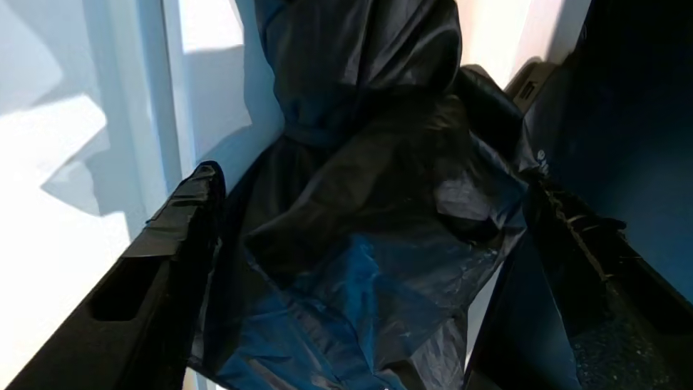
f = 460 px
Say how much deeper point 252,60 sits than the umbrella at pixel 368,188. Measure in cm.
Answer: 5.9 centimetres more distance.
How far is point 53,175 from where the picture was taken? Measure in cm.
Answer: I'd say 27.9 centimetres.
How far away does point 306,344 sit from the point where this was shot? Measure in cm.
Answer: Looks like 19.5 centimetres.
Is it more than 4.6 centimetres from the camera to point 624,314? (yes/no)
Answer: yes
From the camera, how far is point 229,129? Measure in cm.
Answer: Around 20.4 centimetres.
